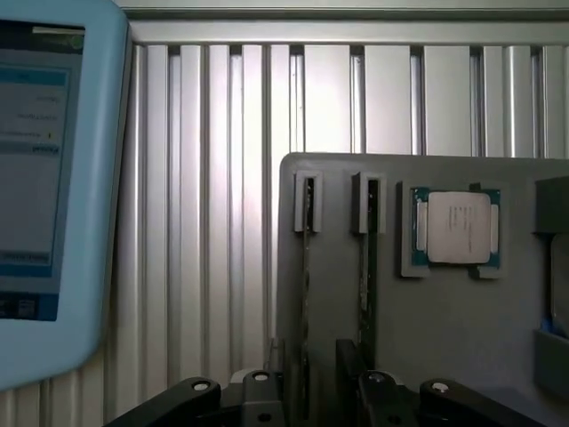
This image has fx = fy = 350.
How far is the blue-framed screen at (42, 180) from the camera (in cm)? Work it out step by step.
Real size ≈ 16.4 cm
Endpoints: (42, 27), (42, 320)
Apparent size = 320 - 27 = 293 px
Depth = focal length · real size / apparent size = 350 · 16.4 / 293 = 19.6 cm
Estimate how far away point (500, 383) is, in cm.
21.7
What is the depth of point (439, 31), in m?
0.23
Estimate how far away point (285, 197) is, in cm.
22.0
